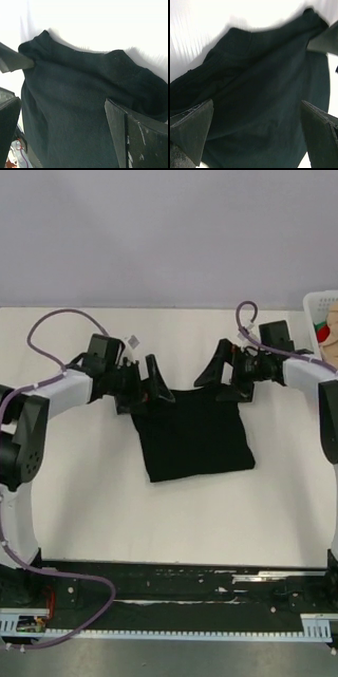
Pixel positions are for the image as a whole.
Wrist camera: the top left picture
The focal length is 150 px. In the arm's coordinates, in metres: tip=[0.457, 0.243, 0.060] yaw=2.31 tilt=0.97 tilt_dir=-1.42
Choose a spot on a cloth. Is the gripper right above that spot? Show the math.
Cloth: pixel (62, 102)
Spot straight below the gripper: (90, 90)
Offset right in the image ~ -0.049 m
Offset up in the image ~ -0.036 m
Image right, in the arm's axes = (cos(yaw), sin(yaw)) = (cos(2.31), sin(2.31)) = (-0.674, 0.739)
Image up, in the arm's axes = (-sin(yaw), cos(yaw)) = (-0.739, -0.674)
Move = offset right * image right + offset up * image up = -0.049 * (-0.674, 0.739) + (-0.036) * (-0.739, -0.674) = (0.060, -0.012) m
Target = tip + move = (0.457, 0.243) + (0.060, -0.012) = (0.517, 0.231) m
Length of the move = sqrt(0.060**2 + (-0.012)**2) = 0.061 m
Lined up (within 0.02 m)? 0.061 >= 0.02, so no
